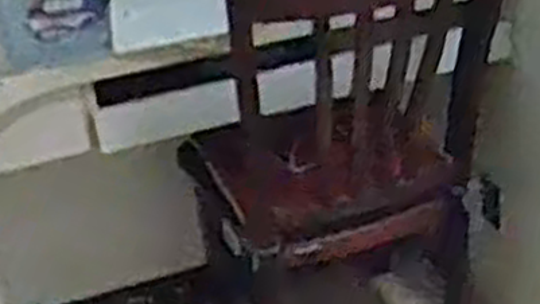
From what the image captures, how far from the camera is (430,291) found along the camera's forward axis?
2.13 metres

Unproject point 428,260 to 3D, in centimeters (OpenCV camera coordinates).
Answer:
(31.6, 21.6, 210.4)

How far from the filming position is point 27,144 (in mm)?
1644

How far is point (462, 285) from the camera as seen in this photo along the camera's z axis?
2097mm

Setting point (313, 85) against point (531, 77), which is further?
point (531, 77)

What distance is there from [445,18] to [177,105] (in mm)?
439

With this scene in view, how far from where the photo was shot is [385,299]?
219.4 cm

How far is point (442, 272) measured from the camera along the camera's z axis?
208.8 centimetres

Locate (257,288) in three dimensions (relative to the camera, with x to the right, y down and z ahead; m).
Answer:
(-0.021, 0.240, 1.880)

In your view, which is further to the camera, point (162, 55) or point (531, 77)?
point (531, 77)

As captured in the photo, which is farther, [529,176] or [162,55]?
[529,176]

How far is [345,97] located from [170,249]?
0.75 metres

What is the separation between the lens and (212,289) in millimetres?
2294

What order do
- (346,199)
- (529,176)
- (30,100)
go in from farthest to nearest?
1. (529,176)
2. (346,199)
3. (30,100)

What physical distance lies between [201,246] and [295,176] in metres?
0.59

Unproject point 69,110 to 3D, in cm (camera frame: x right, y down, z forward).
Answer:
(-30.1, -6.1, 165.4)

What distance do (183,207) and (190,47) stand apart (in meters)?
0.69

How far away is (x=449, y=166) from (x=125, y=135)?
570 mm

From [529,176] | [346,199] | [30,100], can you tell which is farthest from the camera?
[529,176]

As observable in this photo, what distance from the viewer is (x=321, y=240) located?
6.045 ft

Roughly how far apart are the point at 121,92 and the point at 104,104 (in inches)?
1.32

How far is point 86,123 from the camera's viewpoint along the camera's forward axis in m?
1.69

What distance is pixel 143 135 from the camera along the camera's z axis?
1.74 metres
